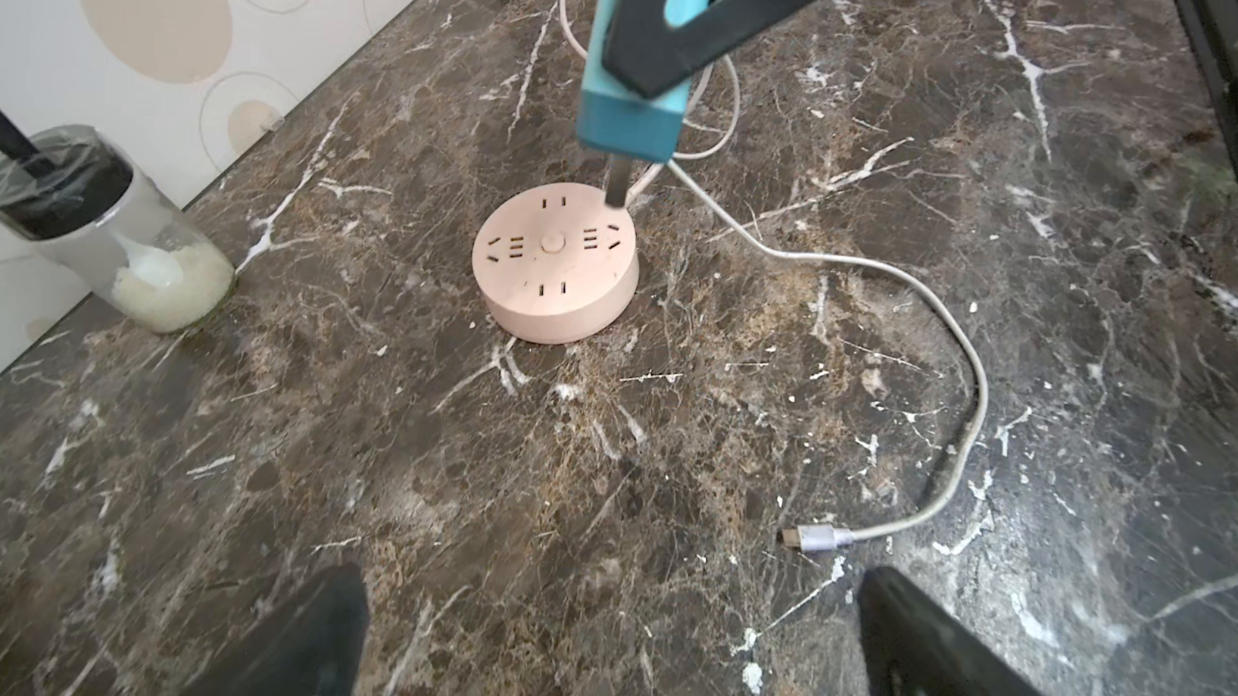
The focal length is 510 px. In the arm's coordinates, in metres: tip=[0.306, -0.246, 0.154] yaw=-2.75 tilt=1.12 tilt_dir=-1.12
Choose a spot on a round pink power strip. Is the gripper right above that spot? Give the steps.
Round pink power strip: pixel (556, 263)
Where the gripper would land: (653, 656)
Offset right in the picture ≈ -0.046 m
Offset up in the picture ≈ 0.180 m
Picture right, in the arm's axes = (cos(yaw), sin(yaw)) = (cos(-2.75), sin(-2.75)) = (-0.924, -0.382)
Picture up, in the arm's axes = (-sin(yaw), cos(yaw)) = (0.382, -0.924)
Move = offset right * picture right + offset up * picture up = -0.046 * (-0.924, -0.382) + 0.180 * (0.382, -0.924) = (0.111, -0.149) m
Goal = tip + move = (0.306, -0.246) + (0.111, -0.149) = (0.417, -0.395) m
Length of the move = sqrt(0.111^2 + (-0.149)^2) = 0.186 m
Lined up (within 0.02 m)? 0.186 >= 0.02, so no
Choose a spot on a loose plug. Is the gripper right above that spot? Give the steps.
Loose plug: pixel (815, 539)
Where the gripper would land: (653, 656)
Offset right in the picture ≈ 0.075 m
Offset up in the picture ≈ 0.041 m
Picture right, in the arm's axes = (cos(yaw), sin(yaw)) = (cos(-2.75), sin(-2.75)) = (-0.924, -0.382)
Picture up, in the arm's axes = (-sin(yaw), cos(yaw)) = (0.382, -0.924)
Move = offset right * picture right + offset up * picture up = 0.075 * (-0.924, -0.382) + 0.041 * (0.382, -0.924) = (-0.054, -0.067) m
Goal = tip + move = (0.306, -0.246) + (-0.054, -0.067) = (0.252, -0.313) m
Length of the move = sqrt((-0.054)^2 + (-0.067)^2) = 0.086 m
Lined up (within 0.02 m)? 0.086 >= 0.02, so no
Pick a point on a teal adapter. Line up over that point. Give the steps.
Teal adapter: pixel (630, 123)
Where the gripper would land: (653, 656)
Offset right in the picture ≈ 0.010 m, after correcting for the viewing angle (in raw pixels, the point is left of the landing spot)
Offset up in the picture ≈ 0.091 m
Picture right, in the arm's axes = (cos(yaw), sin(yaw)) = (cos(-2.75), sin(-2.75)) = (-0.924, -0.382)
Picture up, in the arm's axes = (-sin(yaw), cos(yaw)) = (0.382, -0.924)
Move = offset right * picture right + offset up * picture up = 0.010 * (-0.924, -0.382) + 0.091 * (0.382, -0.924) = (0.026, -0.088) m
Goal = tip + move = (0.306, -0.246) + (0.026, -0.088) = (0.332, -0.334) m
Length of the move = sqrt(0.026^2 + (-0.088)^2) = 0.092 m
Lined up before the move (within 0.02 m)? 0.092 >= 0.02, so no
